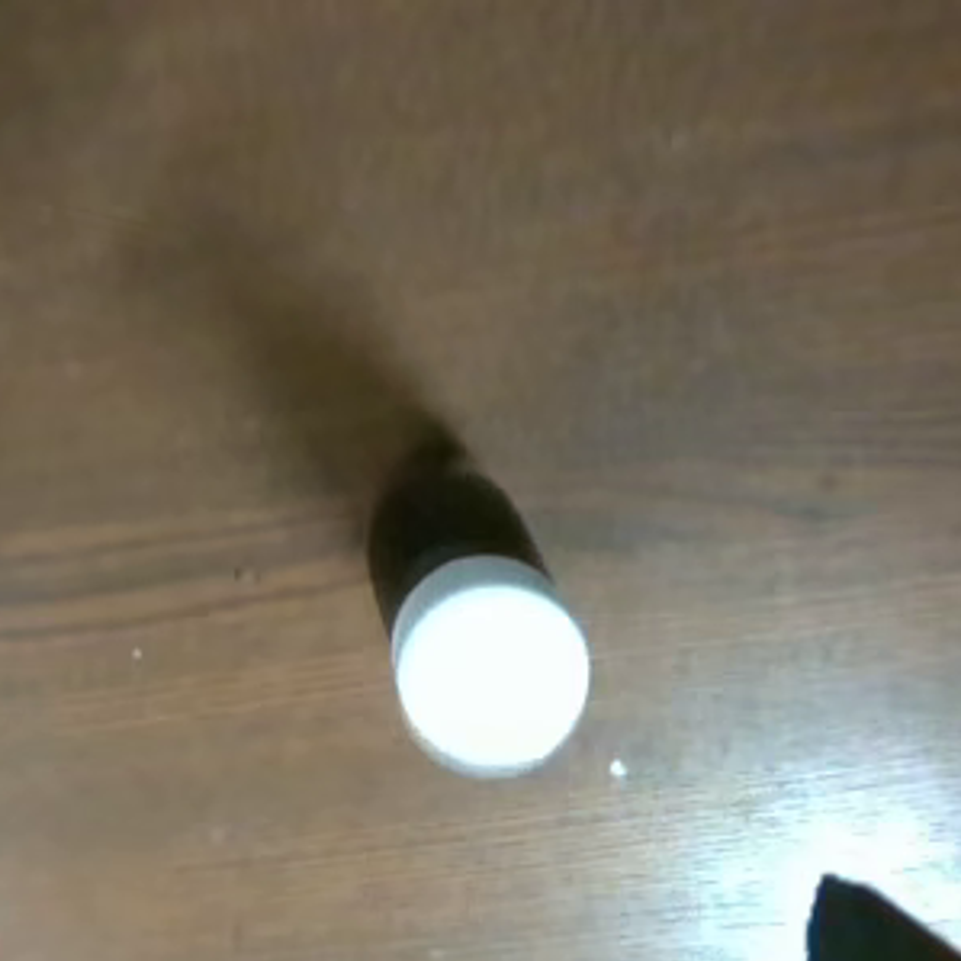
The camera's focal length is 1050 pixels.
1. Let's figure out how wide the white cap is. No need to be exact. Don't use digits.
One inch
2. How far away from the viewer does the white cap sit? No need to be exact. Don't use digits.
Six inches
